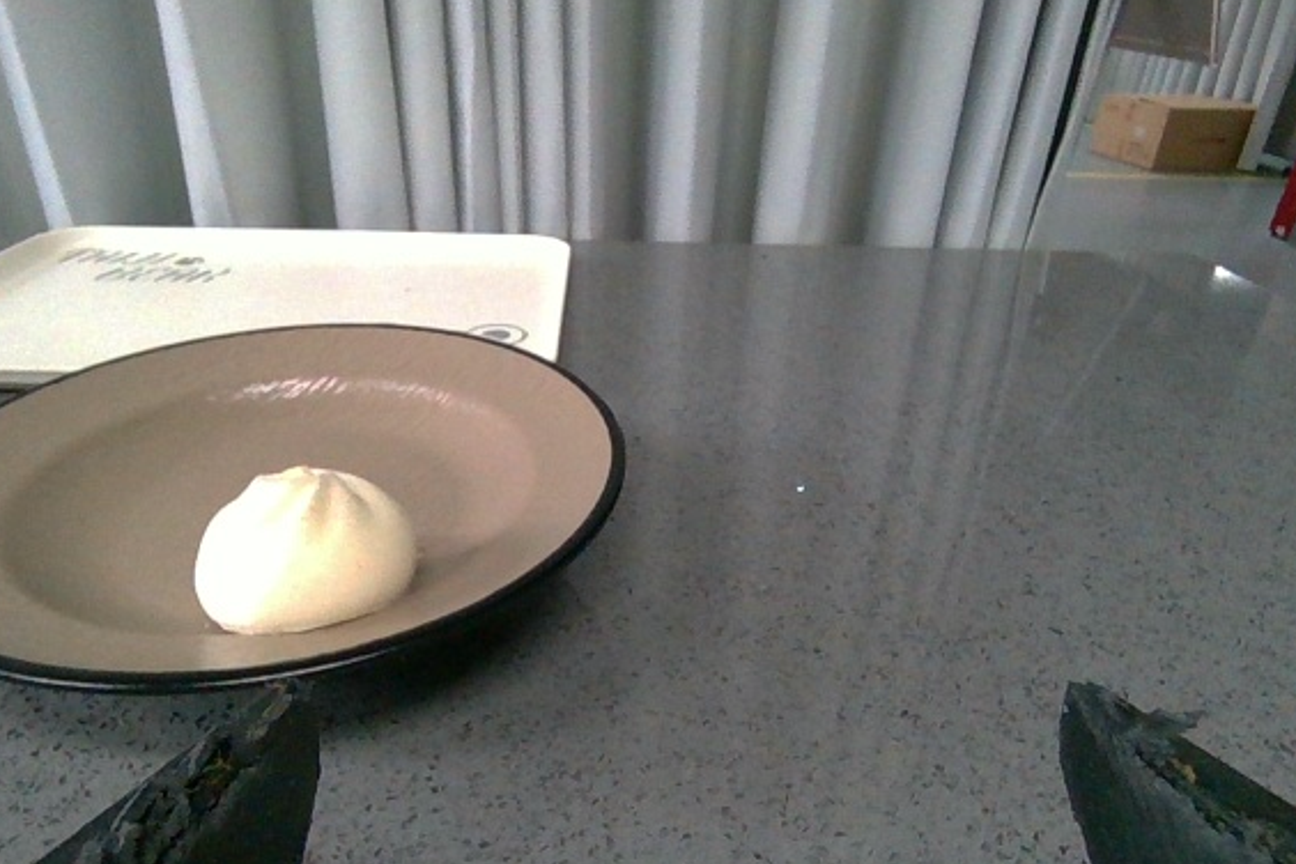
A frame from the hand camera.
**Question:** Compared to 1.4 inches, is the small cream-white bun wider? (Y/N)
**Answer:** Y

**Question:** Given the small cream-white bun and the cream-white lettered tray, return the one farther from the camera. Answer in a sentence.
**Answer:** Looking at the small cream-white bun and the cream-white lettered tray, the one further back is the cream-white lettered tray.

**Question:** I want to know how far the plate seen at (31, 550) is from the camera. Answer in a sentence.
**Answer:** The distance from the camera to the plate seen at (31, 550) is 10.7 inches.

